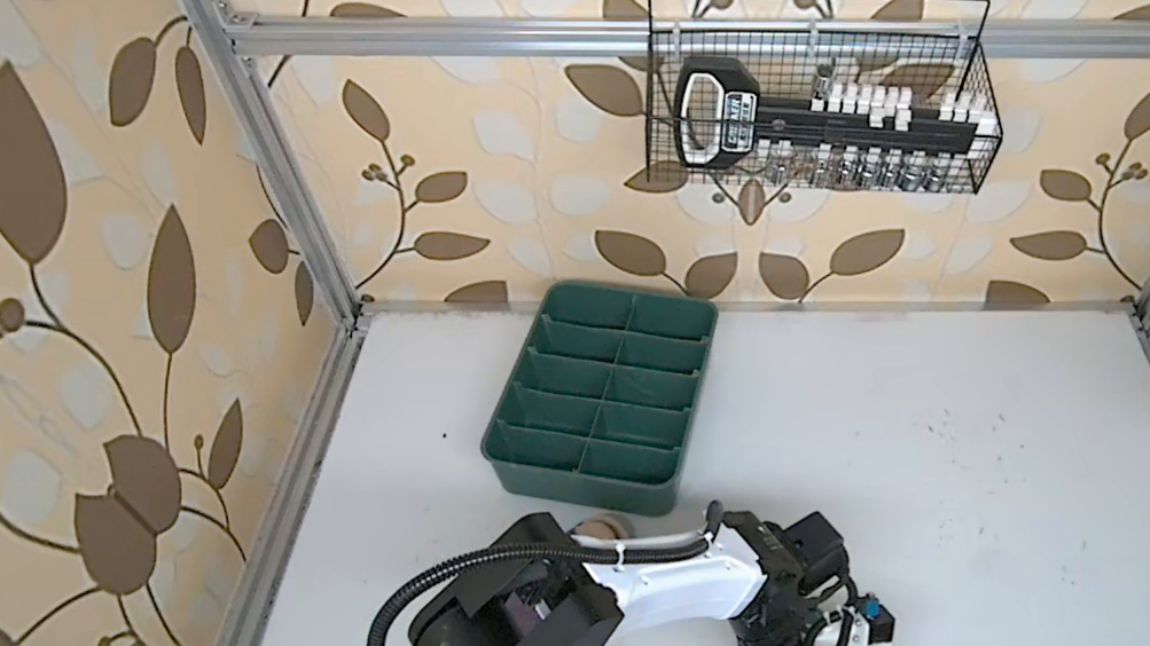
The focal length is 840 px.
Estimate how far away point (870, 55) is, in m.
0.932
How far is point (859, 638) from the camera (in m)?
0.793
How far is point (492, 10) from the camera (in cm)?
92.4
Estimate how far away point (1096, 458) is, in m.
1.065
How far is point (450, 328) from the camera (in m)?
1.218
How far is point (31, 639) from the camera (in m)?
0.691
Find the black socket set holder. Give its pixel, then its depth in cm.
(842, 133), 84.7 cm
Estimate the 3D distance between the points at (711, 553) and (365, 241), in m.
0.801
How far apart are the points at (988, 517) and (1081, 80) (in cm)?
52.6
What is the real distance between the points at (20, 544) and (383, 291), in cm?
63.8
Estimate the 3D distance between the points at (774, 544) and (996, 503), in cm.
45.4
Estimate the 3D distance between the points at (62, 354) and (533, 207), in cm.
56.1
